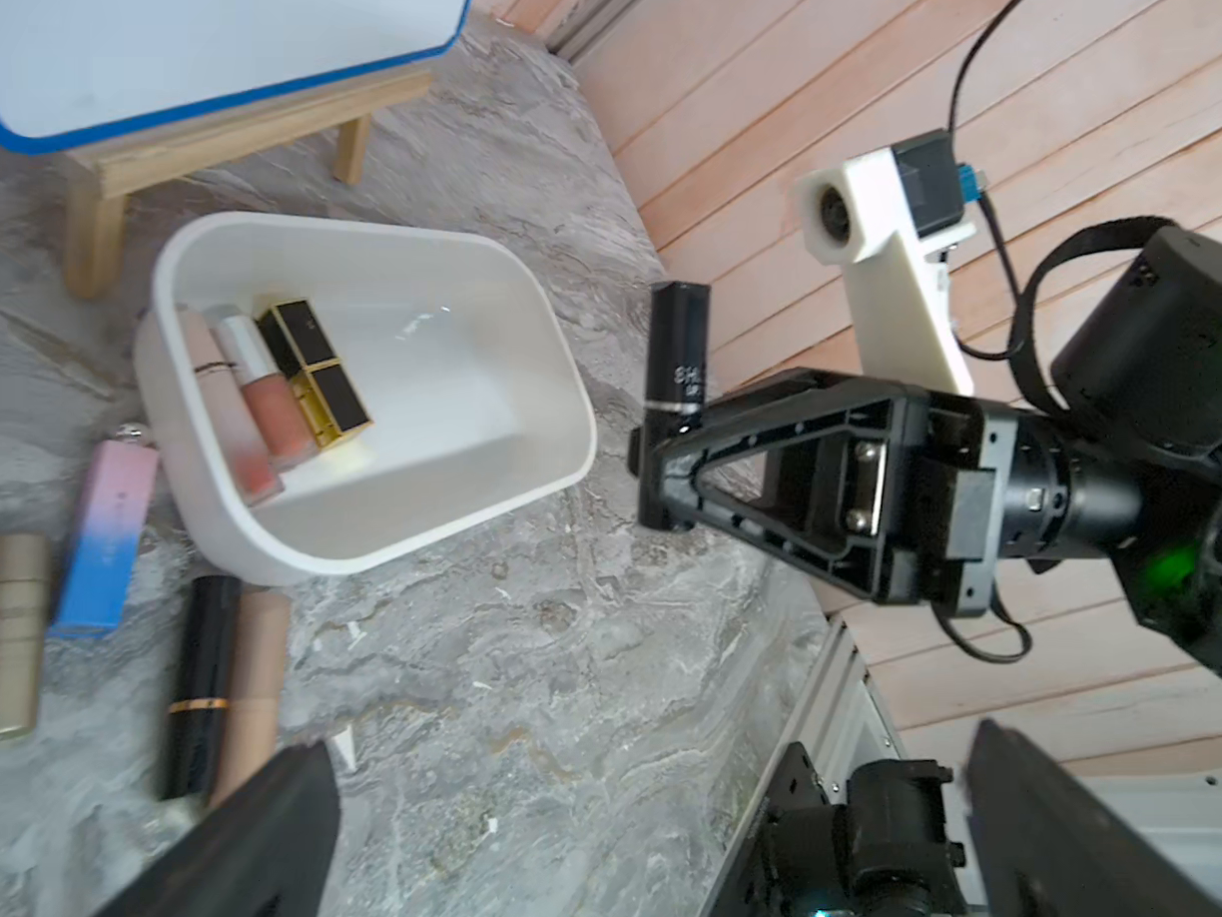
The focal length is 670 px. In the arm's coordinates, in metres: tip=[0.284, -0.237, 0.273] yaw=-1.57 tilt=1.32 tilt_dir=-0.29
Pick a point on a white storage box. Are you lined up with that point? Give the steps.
White storage box: at (430, 304)
Going straight down, the gripper lands at: (74, 910)
Offset right in the picture ≈ 0.049 m
Offset up in the picture ≈ 0.306 m
Picture right, in the arm's axes = (cos(yaw), sin(yaw)) = (cos(-1.57), sin(-1.57)) = (0.001, -1.000)
Picture up, in the arm's axes = (-sin(yaw), cos(yaw)) = (1.000, 0.001)
Move = offset right × picture right + offset up × picture up = 0.049 × (0.001, -1.000) + 0.306 × (1.000, 0.001) = (0.306, -0.049) m
Target = tip + move = (0.284, -0.237) + (0.306, -0.049) = (0.590, -0.286) m
Length of the move = √(0.306² + (-0.049)²) = 0.310 m
Lined up (within 0.02 m)? 0.310 ≥ 0.02, so no
